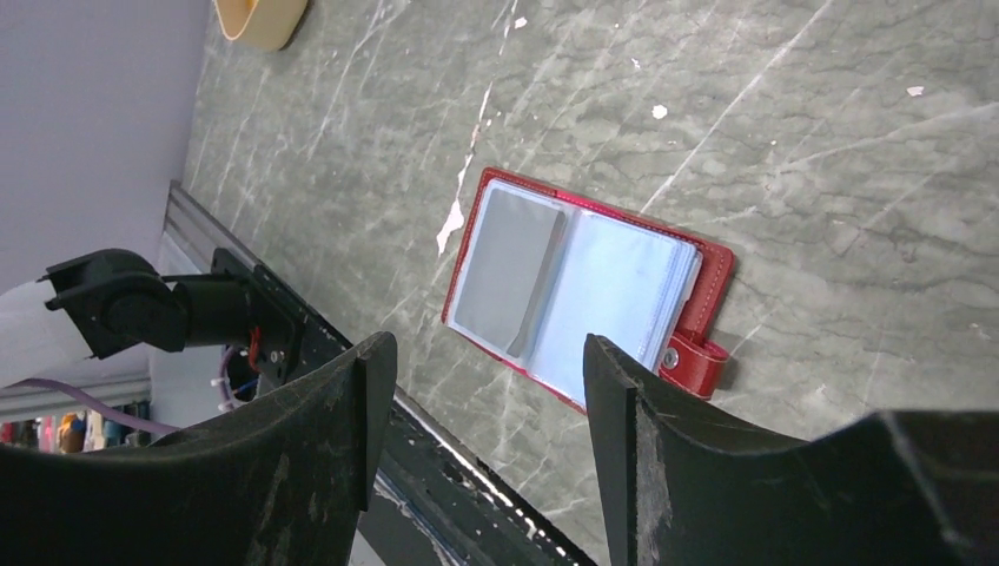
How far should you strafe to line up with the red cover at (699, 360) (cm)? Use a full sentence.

Measured left/right from the fingertips, the red cover at (699, 360) sits 8.5 centimeters right.

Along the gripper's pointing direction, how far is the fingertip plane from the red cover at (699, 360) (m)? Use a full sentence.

Measured along the approach axis, the fingertips are short of the red cover at (699, 360) by 0.031 meters.

